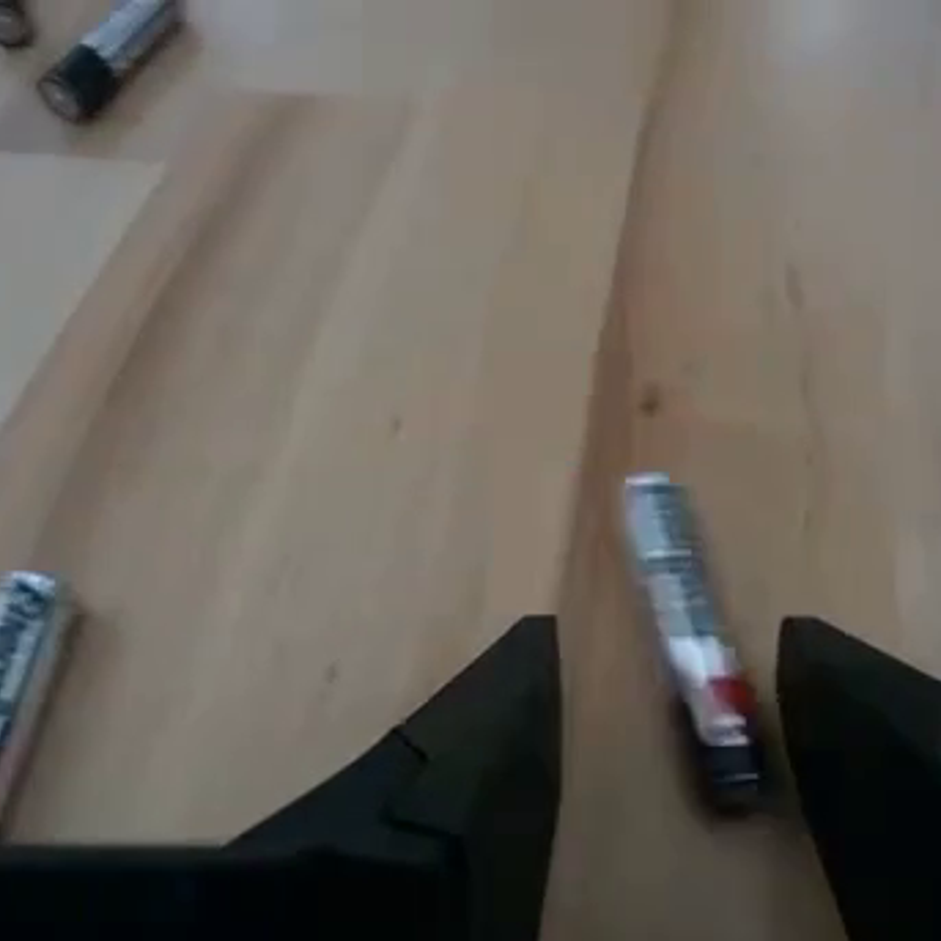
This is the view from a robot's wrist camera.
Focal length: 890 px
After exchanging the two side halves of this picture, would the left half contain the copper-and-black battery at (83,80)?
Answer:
no
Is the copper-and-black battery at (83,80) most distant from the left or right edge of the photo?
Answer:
right
